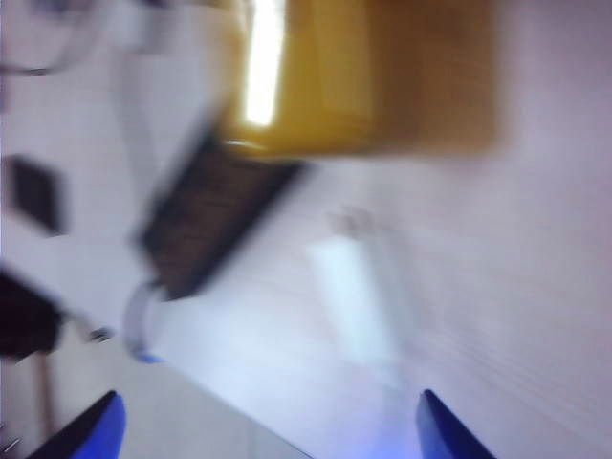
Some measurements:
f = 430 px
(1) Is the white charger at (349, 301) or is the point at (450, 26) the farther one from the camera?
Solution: The white charger at (349, 301) is the more distant one.
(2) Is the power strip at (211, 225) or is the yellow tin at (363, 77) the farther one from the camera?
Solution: The power strip is the more distant one.
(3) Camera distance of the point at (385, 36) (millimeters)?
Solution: It's 130 mm away.
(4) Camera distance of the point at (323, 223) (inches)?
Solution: The point at (323, 223) sits about 11.6 in away.
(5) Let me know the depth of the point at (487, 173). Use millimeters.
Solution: I'd estimate 224 mm.
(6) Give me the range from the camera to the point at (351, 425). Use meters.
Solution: About 0.306 m from the camera.
